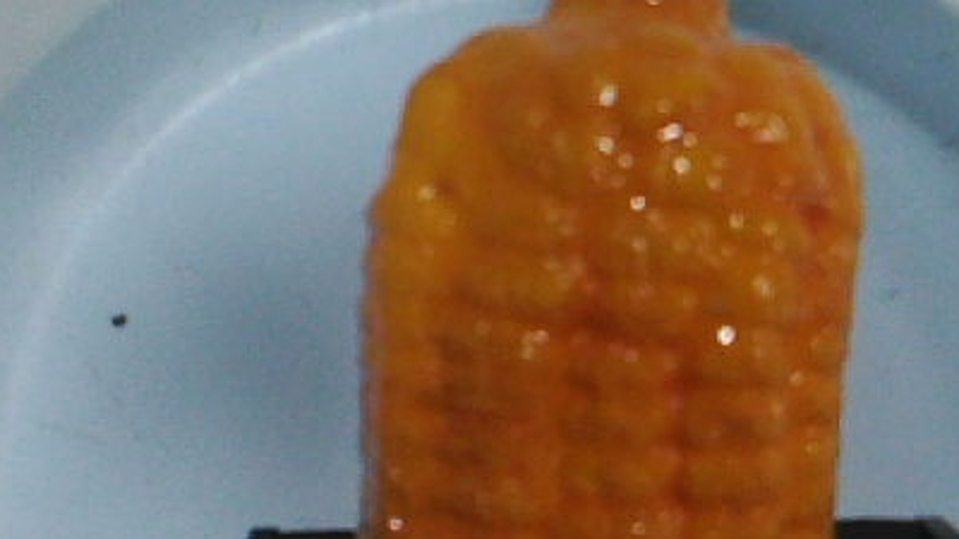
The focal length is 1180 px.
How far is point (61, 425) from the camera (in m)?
0.169
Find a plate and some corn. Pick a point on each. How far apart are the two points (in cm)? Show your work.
Plate: pixel (104, 372), depth ≈ 16.9 cm
Corn: pixel (617, 216), depth ≈ 8.5 cm
Offset in the image plane ≈ 7.2 cm
Depth offset = 16.9 − 8.5 = 8.4 cm
Straight-line distance = √(offset in the image plane² + depth offset²) = √(7.2² + 8.4²) = 11.1 cm
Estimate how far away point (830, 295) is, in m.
0.093
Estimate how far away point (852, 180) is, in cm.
9.8
